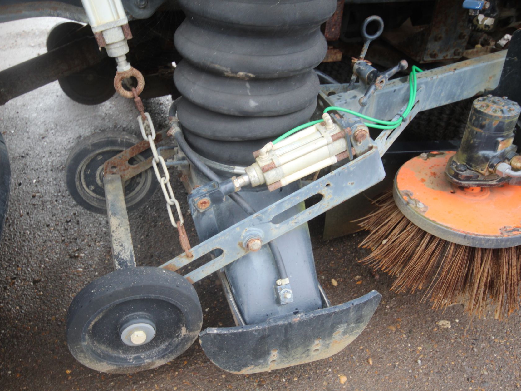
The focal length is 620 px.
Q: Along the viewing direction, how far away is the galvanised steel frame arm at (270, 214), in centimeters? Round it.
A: I'd say 108 centimeters.
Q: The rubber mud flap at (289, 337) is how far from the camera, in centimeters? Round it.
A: The rubber mud flap at (289, 337) sits about 110 centimeters away.
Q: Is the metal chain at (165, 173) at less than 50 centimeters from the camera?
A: No.
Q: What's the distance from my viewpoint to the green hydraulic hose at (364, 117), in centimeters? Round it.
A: About 113 centimeters.
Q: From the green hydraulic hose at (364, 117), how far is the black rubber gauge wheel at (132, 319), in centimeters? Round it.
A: Around 55 centimeters, point to point.
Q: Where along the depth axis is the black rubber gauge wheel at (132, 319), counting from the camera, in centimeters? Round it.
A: Somewhere near 109 centimeters.
